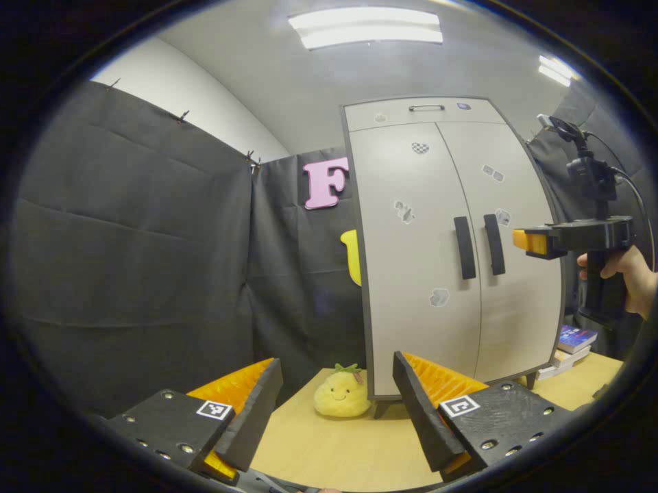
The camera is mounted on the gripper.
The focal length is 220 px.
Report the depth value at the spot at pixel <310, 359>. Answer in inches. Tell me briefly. Along the camera's viewing axis, the spot at pixel <310, 359> is 42.1 in out.
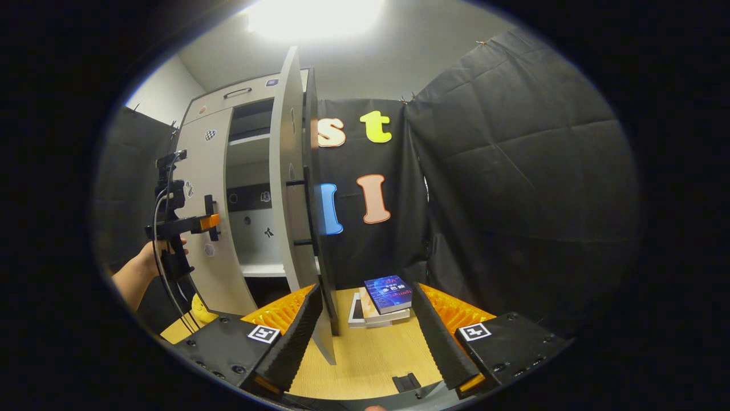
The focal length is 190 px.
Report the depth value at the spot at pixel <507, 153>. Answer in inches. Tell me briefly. Along the camera's viewing axis, the spot at pixel <507, 153> is 9.3 in out.
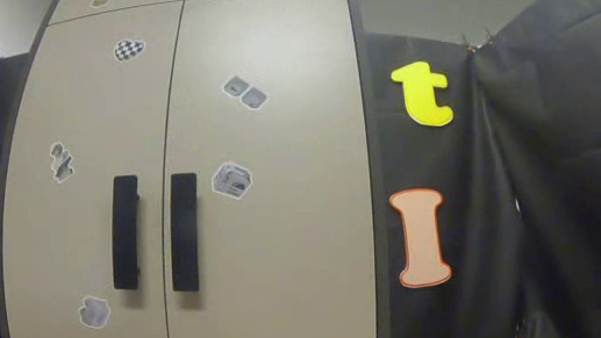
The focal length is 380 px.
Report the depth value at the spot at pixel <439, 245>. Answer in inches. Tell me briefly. Along the camera's viewing axis, the spot at pixel <439, 245> is 40.2 in out.
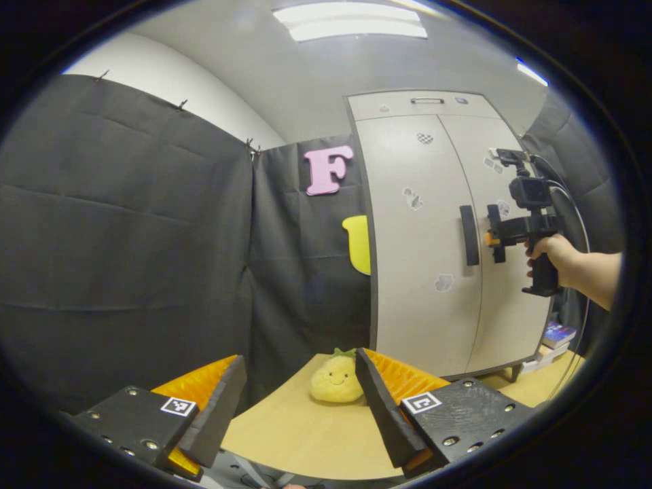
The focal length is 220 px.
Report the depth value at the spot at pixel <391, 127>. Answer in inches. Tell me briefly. Along the camera's viewing axis, the spot at pixel <391, 127> is 21.0 in out.
